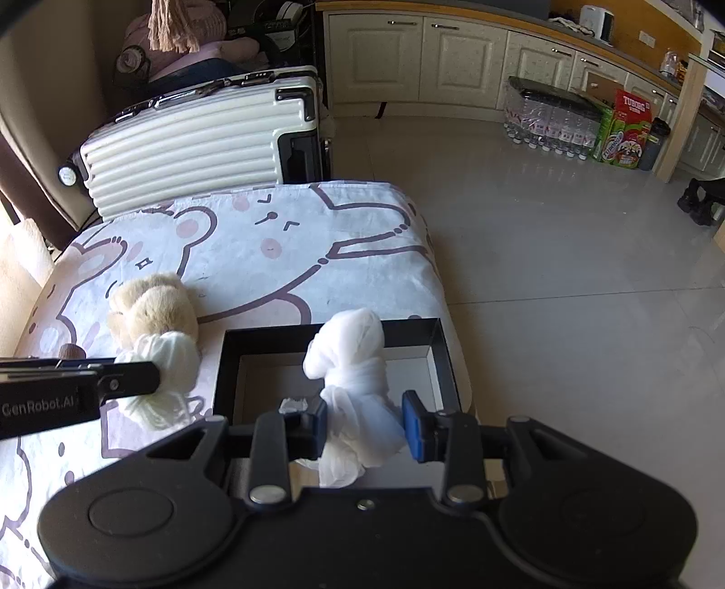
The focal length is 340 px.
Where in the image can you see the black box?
[435,335]

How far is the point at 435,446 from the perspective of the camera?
0.093 meters

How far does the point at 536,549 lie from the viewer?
0.125 feet

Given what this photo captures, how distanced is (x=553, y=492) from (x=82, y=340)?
17.93 inches

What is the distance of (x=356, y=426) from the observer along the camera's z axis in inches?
4.73

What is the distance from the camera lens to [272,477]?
6.1 centimetres

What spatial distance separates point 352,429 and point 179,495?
77mm

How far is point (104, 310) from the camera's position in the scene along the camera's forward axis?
1.067 ft

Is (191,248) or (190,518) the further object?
(191,248)

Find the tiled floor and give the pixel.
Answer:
(567, 272)

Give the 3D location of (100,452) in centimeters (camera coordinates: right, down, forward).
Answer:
(-26.0, 13.4, 23.0)

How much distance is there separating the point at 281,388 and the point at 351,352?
0.552ft

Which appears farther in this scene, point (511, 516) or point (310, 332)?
point (310, 332)

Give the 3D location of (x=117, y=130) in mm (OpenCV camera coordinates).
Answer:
(-378, -278, 346)

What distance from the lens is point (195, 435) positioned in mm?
77

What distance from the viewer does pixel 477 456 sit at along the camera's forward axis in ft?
0.225

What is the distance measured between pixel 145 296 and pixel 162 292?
0.059ft

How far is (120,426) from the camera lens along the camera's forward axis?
0.819ft

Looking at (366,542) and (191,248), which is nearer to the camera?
(366,542)
